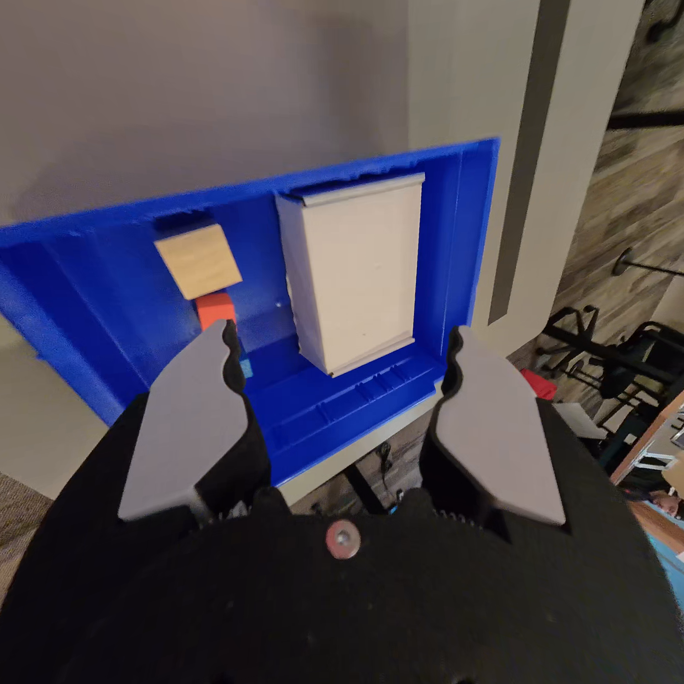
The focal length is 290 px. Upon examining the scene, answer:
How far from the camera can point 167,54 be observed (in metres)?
0.165

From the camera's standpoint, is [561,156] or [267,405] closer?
[267,405]

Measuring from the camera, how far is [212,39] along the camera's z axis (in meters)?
0.171

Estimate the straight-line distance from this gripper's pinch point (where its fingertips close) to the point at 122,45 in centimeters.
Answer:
19.2

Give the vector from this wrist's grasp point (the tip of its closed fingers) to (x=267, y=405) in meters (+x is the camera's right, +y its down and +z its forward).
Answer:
(-0.076, 0.075, 0.147)

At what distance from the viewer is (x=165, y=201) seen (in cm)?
11.5

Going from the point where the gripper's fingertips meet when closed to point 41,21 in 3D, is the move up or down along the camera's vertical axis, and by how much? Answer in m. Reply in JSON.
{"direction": "up", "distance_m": 0.145}

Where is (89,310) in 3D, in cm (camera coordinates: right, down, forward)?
(-17.5, -2.2, 19.9)

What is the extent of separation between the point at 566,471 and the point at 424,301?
0.823 ft

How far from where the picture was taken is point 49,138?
158mm

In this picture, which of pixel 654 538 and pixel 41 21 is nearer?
pixel 41 21

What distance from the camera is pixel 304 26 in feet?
0.619

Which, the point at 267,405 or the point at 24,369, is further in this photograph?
the point at 267,405

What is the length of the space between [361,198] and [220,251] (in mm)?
104

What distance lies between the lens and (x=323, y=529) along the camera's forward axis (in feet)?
0.165

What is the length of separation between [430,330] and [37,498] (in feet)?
4.504

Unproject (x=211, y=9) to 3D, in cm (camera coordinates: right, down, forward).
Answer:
(-7.5, -19.1, 16.5)

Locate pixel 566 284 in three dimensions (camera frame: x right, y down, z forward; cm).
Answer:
(165.7, -42.2, 211.8)

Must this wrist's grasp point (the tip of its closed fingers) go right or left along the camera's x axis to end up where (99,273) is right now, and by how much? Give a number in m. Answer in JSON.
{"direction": "left", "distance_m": 0.164}

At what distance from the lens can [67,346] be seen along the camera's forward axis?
16.4 centimetres

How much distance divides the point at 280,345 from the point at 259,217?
0.122 metres

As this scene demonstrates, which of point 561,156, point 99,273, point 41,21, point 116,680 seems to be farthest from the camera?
point 561,156

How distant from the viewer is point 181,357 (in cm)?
9.7

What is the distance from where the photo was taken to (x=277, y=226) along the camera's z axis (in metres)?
0.238

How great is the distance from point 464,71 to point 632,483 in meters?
3.677

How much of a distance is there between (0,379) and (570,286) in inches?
110.94

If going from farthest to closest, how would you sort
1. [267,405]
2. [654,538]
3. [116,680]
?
[654,538] > [267,405] > [116,680]
